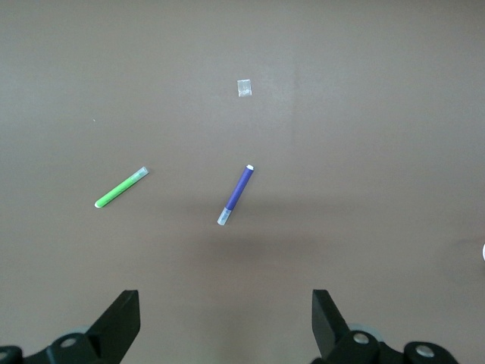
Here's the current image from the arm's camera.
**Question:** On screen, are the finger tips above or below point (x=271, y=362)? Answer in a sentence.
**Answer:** In the shot, the finger tips are above point (x=271, y=362).

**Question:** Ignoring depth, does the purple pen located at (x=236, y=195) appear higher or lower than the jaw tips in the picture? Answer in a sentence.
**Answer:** The purple pen located at (x=236, y=195) is higher in the picture.

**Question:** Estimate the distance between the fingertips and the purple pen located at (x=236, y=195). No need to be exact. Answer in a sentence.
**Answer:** The purple pen located at (x=236, y=195) sits 41 cm from the gripper's fingertips.

